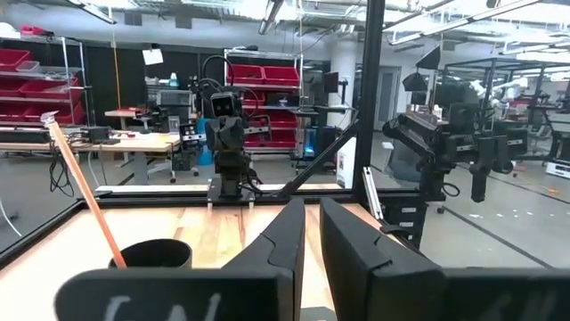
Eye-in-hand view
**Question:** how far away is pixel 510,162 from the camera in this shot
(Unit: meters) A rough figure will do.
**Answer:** 0.68 meters

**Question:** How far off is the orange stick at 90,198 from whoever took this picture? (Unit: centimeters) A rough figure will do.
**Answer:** 26 centimeters

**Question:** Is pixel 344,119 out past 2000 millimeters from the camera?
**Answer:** yes

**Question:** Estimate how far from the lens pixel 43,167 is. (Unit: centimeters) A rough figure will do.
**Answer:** 360 centimeters

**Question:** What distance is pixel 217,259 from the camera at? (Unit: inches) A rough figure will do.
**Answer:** 20 inches

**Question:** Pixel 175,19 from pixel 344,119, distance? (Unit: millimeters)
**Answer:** 2947 millimeters

